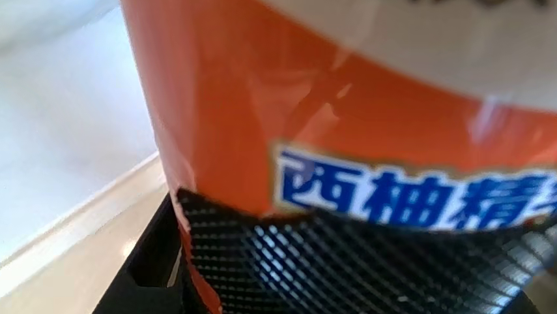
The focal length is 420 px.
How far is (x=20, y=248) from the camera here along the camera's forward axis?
1.498 ft

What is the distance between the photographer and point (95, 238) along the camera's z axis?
1.700ft

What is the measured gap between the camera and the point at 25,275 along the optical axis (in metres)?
0.47

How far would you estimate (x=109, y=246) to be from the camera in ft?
1.68

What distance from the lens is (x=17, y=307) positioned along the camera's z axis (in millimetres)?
462

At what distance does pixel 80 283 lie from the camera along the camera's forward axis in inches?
18.91

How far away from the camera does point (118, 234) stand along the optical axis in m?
0.52

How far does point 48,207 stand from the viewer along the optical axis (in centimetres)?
45.7

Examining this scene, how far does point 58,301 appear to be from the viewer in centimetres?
46.7
